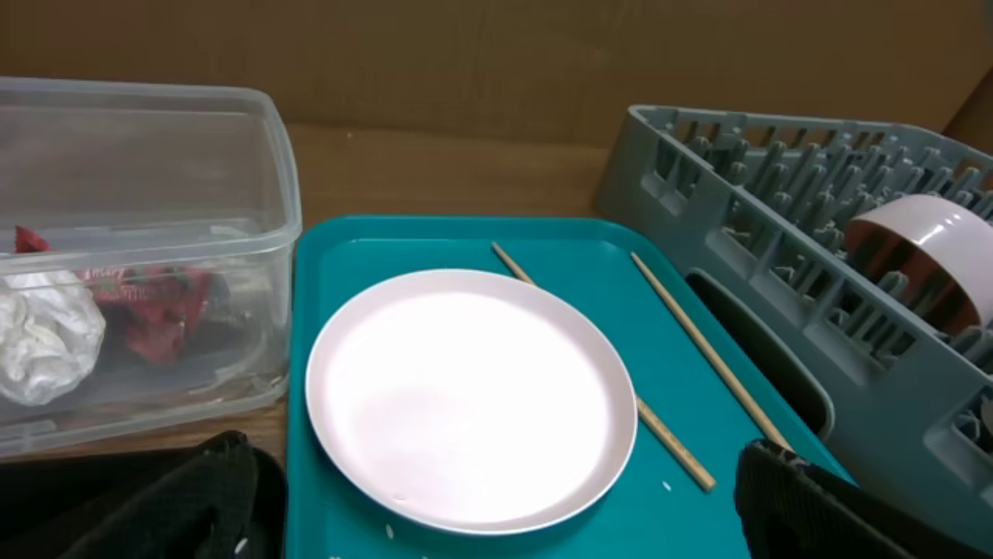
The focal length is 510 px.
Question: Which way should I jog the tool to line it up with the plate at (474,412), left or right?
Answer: left

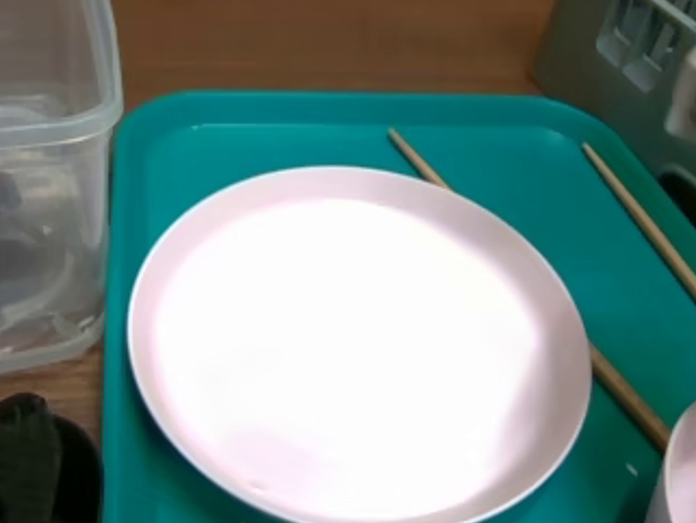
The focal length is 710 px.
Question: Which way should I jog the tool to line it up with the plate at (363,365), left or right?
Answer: left

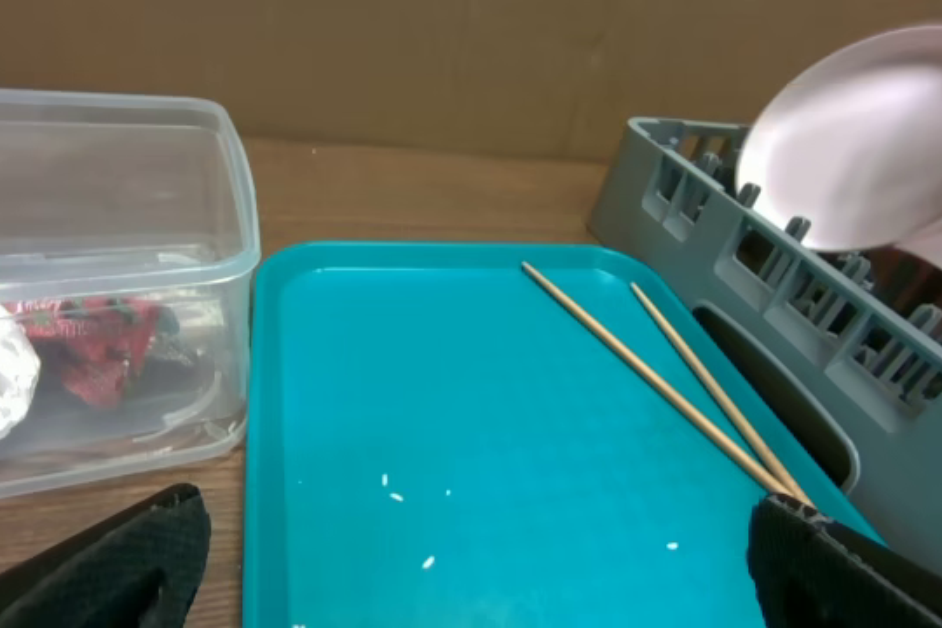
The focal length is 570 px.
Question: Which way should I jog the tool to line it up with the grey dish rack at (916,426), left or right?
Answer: right

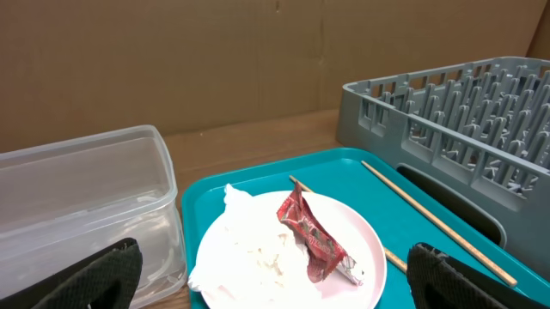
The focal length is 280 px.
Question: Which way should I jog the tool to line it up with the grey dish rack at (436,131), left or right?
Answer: right

